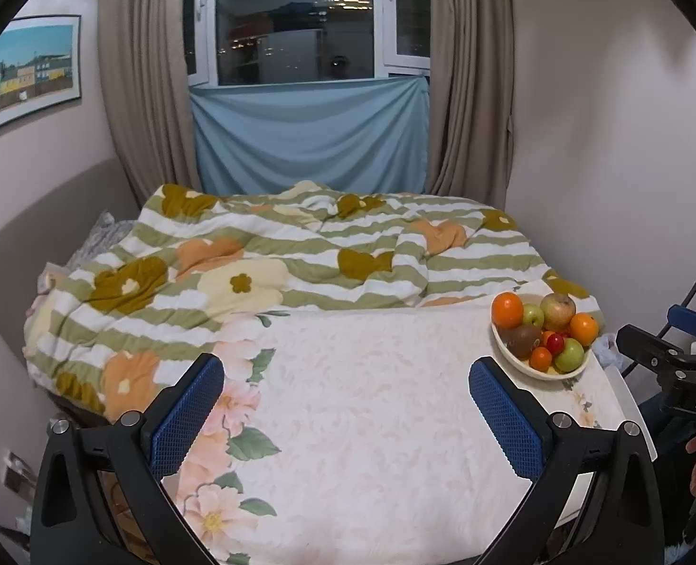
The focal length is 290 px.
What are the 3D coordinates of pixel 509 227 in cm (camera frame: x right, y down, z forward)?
(70.2, -23.3, 111.9)

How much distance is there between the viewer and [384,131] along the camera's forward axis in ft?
4.72

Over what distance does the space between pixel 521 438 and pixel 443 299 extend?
0.72m

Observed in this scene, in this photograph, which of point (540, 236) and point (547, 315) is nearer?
point (547, 315)

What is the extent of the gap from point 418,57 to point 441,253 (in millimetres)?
1105

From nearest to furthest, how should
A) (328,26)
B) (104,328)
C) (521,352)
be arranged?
(521,352) < (104,328) < (328,26)

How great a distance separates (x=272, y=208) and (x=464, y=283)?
0.78 metres

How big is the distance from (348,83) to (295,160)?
1.707 feet

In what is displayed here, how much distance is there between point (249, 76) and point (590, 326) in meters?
1.74

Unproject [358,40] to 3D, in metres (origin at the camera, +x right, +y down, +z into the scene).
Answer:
(0.056, -1.271, 1.143)

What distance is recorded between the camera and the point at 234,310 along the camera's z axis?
2.537 ft

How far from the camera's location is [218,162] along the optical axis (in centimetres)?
146.0

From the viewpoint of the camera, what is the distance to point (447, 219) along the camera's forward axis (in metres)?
1.15

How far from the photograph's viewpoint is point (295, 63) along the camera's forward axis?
3.975 feet

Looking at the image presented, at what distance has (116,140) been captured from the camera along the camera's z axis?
1067mm

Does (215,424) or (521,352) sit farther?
(521,352)

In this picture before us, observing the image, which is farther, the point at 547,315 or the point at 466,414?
the point at 547,315

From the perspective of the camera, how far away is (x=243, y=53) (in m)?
1.14

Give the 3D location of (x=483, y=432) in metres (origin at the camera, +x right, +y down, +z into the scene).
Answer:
(0.175, 0.197, 0.314)

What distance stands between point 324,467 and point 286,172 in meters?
1.54

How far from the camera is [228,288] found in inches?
31.67

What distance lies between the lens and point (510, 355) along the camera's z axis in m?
0.37

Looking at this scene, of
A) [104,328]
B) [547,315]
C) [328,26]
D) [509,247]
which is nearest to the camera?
[547,315]
